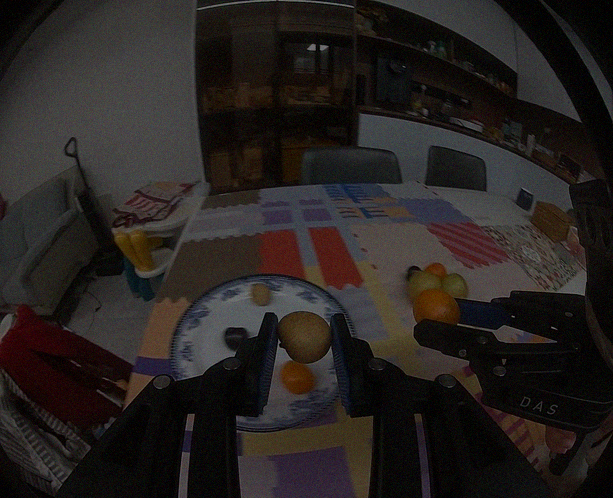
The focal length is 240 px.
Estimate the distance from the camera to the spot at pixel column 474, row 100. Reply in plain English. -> It's about 129.0 cm away.
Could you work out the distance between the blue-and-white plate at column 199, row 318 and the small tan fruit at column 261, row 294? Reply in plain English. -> approx 8.8 cm
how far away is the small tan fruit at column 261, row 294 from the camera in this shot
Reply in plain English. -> About 30.0 cm from the camera.
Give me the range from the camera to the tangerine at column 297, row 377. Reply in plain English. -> Approximately 20.2 cm.
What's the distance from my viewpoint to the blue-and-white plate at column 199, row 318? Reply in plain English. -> The blue-and-white plate at column 199, row 318 sits about 27.8 cm away.
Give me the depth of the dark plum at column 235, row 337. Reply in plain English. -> The dark plum at column 235, row 337 sits about 24.2 cm away.
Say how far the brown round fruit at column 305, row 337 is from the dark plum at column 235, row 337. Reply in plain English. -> Close to 16.5 cm.
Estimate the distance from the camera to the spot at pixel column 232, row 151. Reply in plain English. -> About 122.2 cm from the camera.
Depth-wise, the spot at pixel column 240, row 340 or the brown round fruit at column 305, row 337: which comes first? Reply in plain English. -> That would be the brown round fruit at column 305, row 337.
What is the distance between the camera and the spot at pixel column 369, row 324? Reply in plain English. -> Roughly 28.8 cm.
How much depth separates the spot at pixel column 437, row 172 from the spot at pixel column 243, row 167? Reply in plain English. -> Just about 40.9 cm.
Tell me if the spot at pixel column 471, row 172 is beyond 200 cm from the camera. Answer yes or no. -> no
